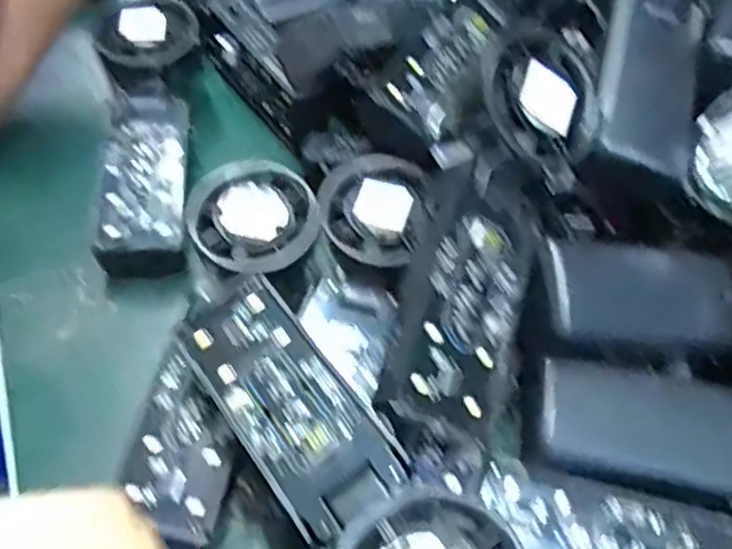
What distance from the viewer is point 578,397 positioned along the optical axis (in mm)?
284

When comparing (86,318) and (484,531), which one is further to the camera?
(86,318)

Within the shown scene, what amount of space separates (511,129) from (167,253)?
0.18 metres

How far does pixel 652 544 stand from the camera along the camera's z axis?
275mm

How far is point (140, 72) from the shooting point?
0.42m

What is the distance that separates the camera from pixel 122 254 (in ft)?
1.19

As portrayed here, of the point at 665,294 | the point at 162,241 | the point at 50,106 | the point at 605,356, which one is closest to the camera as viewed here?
the point at 605,356

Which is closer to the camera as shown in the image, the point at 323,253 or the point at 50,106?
the point at 323,253

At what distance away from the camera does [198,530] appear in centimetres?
28.0

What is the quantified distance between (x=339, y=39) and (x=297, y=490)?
8.32 inches

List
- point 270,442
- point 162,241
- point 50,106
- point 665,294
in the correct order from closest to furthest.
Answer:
point 270,442 < point 665,294 < point 162,241 < point 50,106

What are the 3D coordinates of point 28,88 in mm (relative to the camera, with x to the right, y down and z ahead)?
(-212, -117, 457)

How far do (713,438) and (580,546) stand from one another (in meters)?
0.07

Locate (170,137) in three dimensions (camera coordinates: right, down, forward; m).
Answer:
(-0.110, -0.077, 0.409)

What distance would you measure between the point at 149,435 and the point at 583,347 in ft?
0.59

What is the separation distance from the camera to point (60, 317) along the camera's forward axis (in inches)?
14.53

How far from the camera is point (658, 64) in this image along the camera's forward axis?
1.091 ft

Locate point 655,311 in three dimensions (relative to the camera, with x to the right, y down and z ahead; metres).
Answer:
(0.126, 0.016, 0.316)

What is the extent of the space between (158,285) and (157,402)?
0.08m

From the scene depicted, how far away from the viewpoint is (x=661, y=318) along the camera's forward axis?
0.32m

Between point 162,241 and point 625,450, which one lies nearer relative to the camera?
point 625,450

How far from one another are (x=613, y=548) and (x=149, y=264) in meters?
0.25

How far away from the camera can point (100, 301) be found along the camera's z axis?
375 mm
